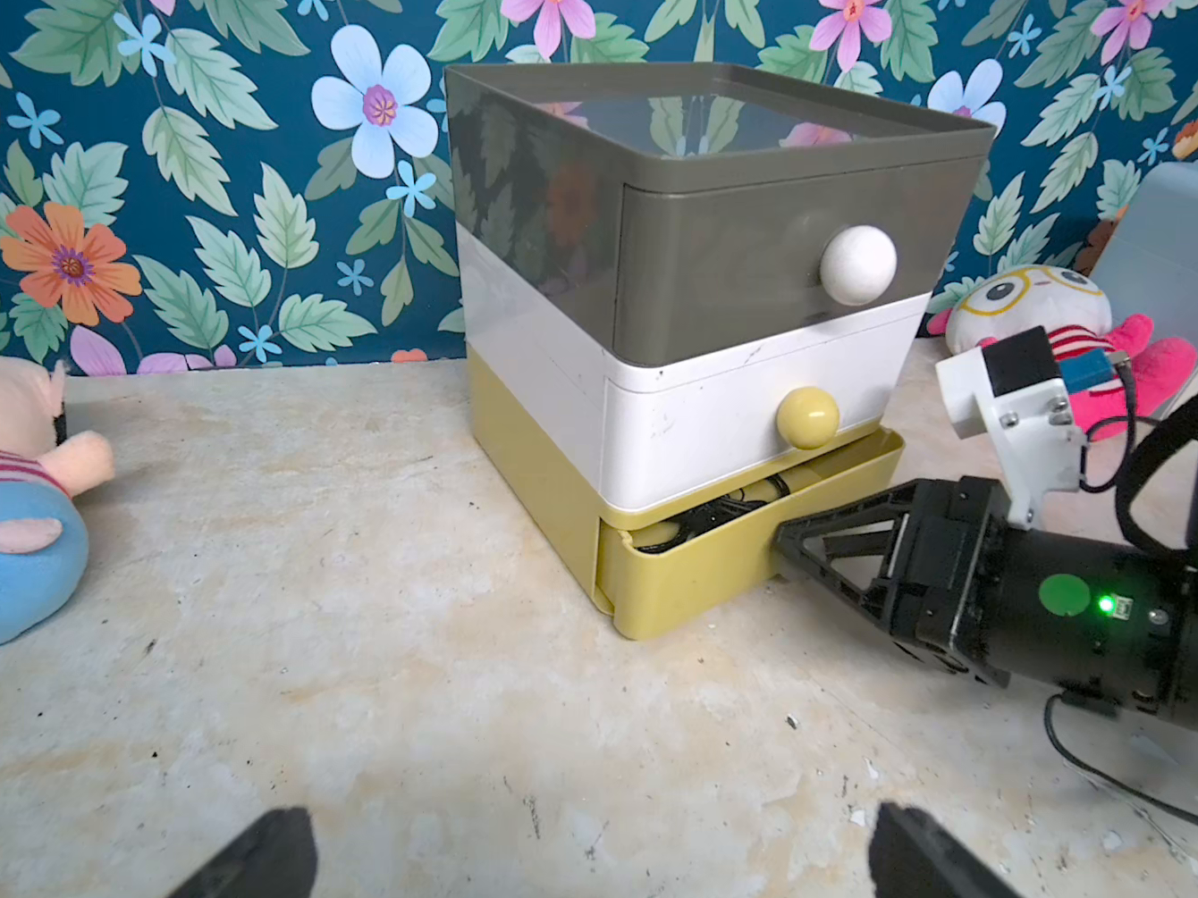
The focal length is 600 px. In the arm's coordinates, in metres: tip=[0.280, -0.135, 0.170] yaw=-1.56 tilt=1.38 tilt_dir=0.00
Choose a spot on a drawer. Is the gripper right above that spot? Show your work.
Drawer: pixel (659, 590)
Spot straight below the gripper: below the picture
Error right in the picture ≈ 0.036 m
Error up in the picture ≈ 0.163 m
Picture right, in the arm's axes = (cos(yaw), sin(yaw)) = (cos(-1.56), sin(-1.56)) = (0.011, -1.000)
Picture up, in the arm's axes = (-sin(yaw), cos(yaw)) = (1.000, 0.011)
Move = error right × picture right + error up × picture up = 0.036 × (0.011, -1.000) + 0.163 × (1.000, 0.011) = (0.163, -0.034) m
Target = tip + move = (0.280, -0.135) + (0.163, -0.034) = (0.443, -0.169) m
Distance to move = √(0.163² + (-0.034)²) = 0.167 m
Lined up (within 0.02 m)? 0.167 ≥ 0.02, so no
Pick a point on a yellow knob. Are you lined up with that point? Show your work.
Yellow knob: pixel (807, 418)
Spot straight below the gripper: below the picture
Error right in the picture ≈ 0.099 m
Error up in the picture ≈ 0.199 m
Picture right, in the arm's axes = (cos(yaw), sin(yaw)) = (cos(-1.56), sin(-1.56)) = (0.011, -1.000)
Picture up, in the arm's axes = (-sin(yaw), cos(yaw)) = (1.000, 0.011)
Move = error right × picture right + error up × picture up = 0.099 × (0.011, -1.000) + 0.199 × (1.000, 0.011) = (0.200, -0.097) m
Target = tip + move = (0.280, -0.135) + (0.200, -0.097) = (0.480, -0.232) m
Distance to move = √(0.200² + (-0.097)²) = 0.222 m
Lined up (within 0.02 m)? 0.222 ≥ 0.02, so no
